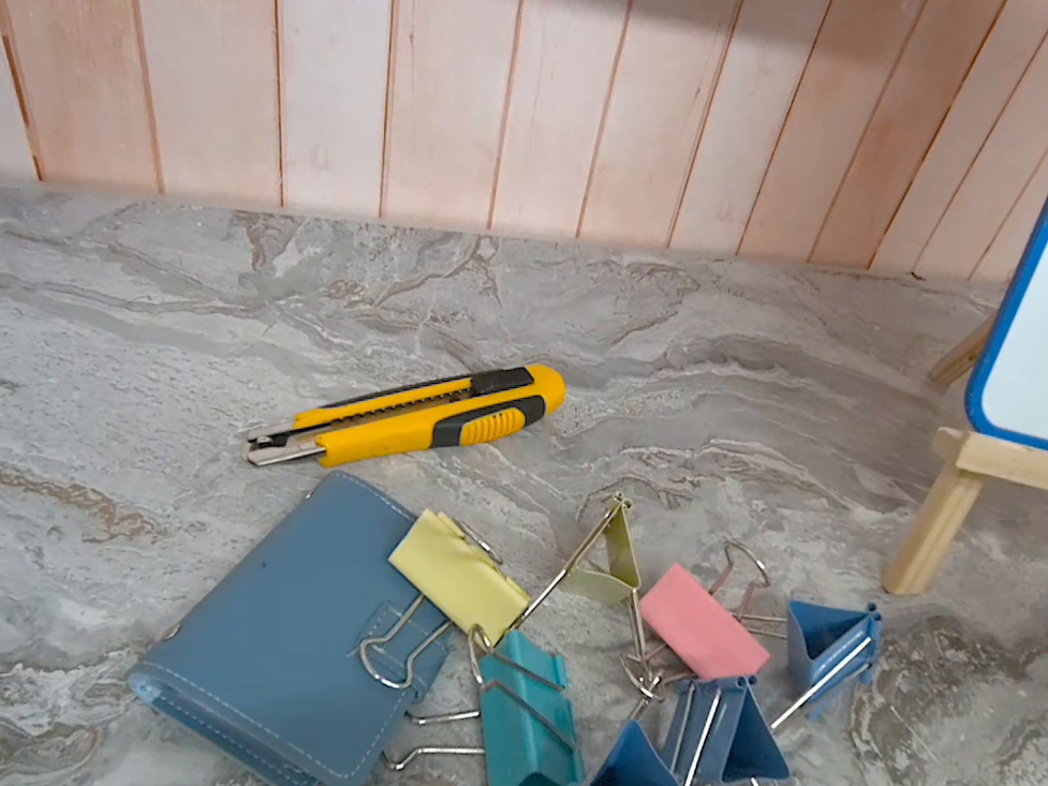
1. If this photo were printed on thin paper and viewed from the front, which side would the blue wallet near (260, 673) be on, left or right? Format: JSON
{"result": "left"}
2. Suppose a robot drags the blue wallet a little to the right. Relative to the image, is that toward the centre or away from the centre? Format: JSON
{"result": "toward the centre"}
